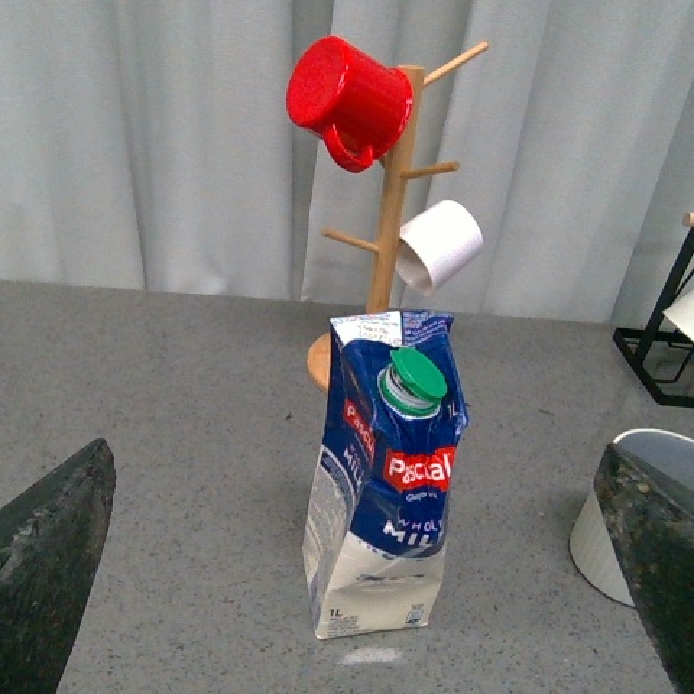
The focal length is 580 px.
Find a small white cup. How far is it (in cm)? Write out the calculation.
Position in the image: (440, 239)
Opposite edges: (400, 275), (469, 213)
Apparent size = √((469 - 400)² + (275 - 213)²) = 93 px
Physical size ≈ 9.0 cm
Depth = focal length × physical size / apparent size = 580 × 9.0 / 93 = 56.1 cm
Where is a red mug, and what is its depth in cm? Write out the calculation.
Position in the image: (344, 97)
Opposite edges: (291, 76), (401, 134)
Apparent size = √((401 - 291)² + (134 - 76)²) = 124 px
Physical size ≈ 9.3 cm
Depth = focal length × physical size / apparent size = 580 × 9.3 / 124 = 43.5 cm
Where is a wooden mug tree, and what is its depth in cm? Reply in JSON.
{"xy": [399, 172], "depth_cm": 47.7}
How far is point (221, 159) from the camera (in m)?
0.63
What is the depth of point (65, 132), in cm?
61.9
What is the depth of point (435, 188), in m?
0.62
